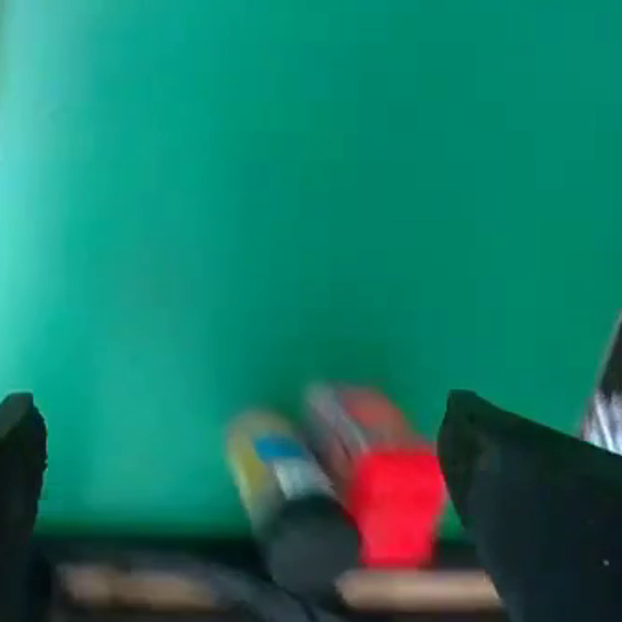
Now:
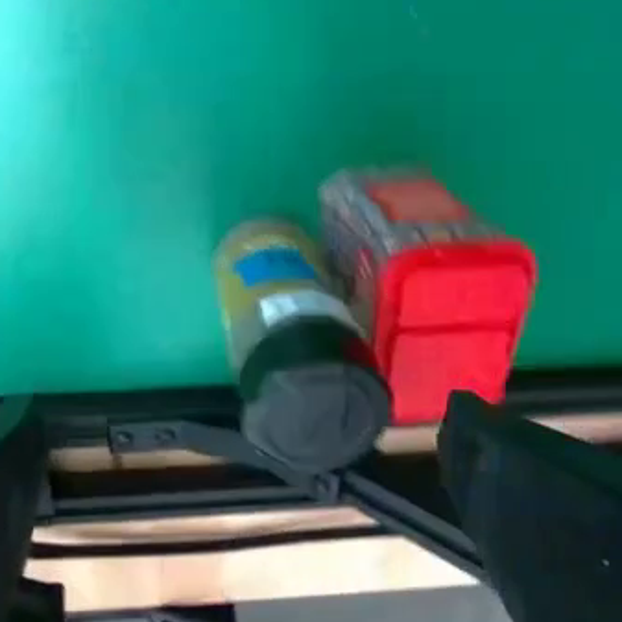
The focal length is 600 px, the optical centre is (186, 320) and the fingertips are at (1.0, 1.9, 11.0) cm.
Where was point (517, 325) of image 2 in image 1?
[441, 505]
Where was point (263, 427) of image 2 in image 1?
[278, 562]
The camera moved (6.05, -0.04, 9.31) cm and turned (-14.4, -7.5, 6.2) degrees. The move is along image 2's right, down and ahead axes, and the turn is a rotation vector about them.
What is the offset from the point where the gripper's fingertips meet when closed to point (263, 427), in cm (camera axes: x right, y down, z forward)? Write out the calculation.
In image 1: (278, 562)
Lens distortion: small
With the camera's turn undone = (278, 562) rotated by (14.4, 7.5, -6.2) degrees = (369, 390)
Parallax in x = 369 - 263 = 106 px
Pixels from centre = 369 - 186 = 183 px
Depth = (focal length × move right - pixels from centre × move ahead) / parallax = (600 × 6.05 - 183 × 9.31) / 106 = (3630 - 1703.73) / 106 = 1926.27 / 106 = 18.2 cm
Right of the camera = (x - centre x) × depth / focal length = (263 - 186) × 18.2 / 600 = 2.3 cm
Down from the camera = (y - centre y) × depth / focal length = (427 - 320) × 18.2 / 600 = 3.2 cm
Offset = (right, down, depth) - fingertips = (2.3, 3.2, 18.2) - (1.0, 1.9, 11.0) = (1.3, 1.3, 7.2) cm
Between the fingers? no
